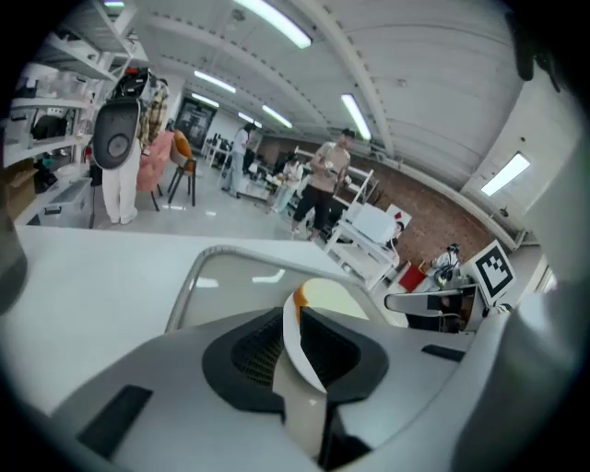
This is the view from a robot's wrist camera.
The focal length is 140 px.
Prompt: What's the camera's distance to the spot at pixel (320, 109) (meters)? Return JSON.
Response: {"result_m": 2.960}

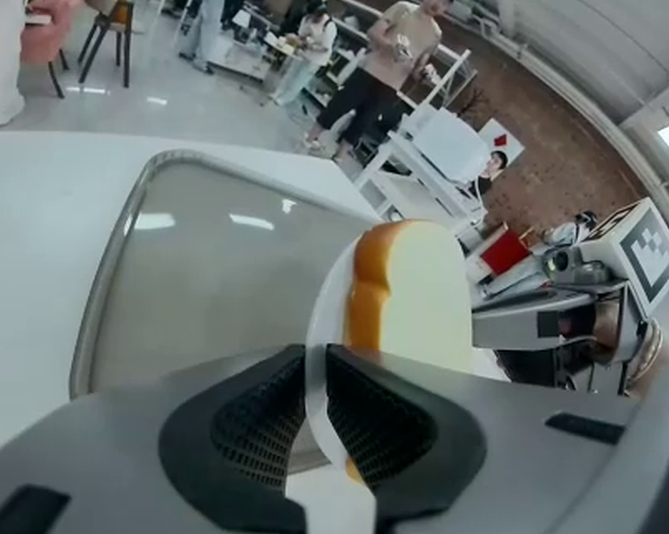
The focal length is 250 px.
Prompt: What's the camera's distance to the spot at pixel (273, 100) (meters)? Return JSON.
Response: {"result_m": 2.696}

